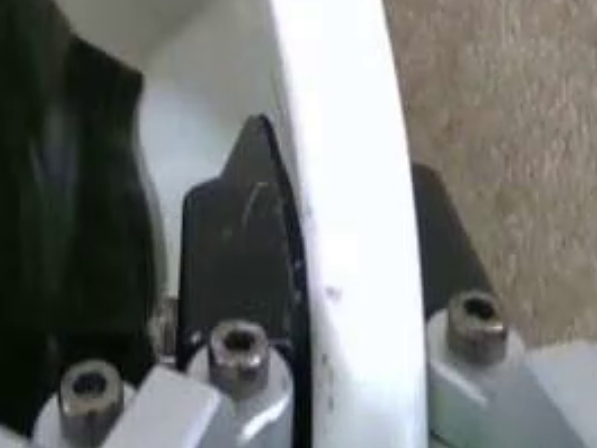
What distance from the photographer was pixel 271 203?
4.35 inches

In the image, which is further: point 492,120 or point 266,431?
point 492,120

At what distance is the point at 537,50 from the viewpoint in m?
0.348

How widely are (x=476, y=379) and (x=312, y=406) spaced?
0.021 m

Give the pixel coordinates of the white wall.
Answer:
(293, 169)

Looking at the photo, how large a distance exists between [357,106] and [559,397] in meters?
0.038

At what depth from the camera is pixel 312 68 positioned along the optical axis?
0.100 m

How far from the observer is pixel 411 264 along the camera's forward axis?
0.331 ft

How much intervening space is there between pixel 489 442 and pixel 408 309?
16 mm

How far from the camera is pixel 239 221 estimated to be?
108 millimetres

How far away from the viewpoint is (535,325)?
33.2 centimetres

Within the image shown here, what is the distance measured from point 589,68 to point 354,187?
0.918 ft

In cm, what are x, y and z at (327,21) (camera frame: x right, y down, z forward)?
(0.4, -2.1, 10.1)

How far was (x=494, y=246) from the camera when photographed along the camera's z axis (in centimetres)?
33.8

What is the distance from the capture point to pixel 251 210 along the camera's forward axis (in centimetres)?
11.0

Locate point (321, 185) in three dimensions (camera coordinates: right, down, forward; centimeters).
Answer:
(0.3, -0.4, 9.9)
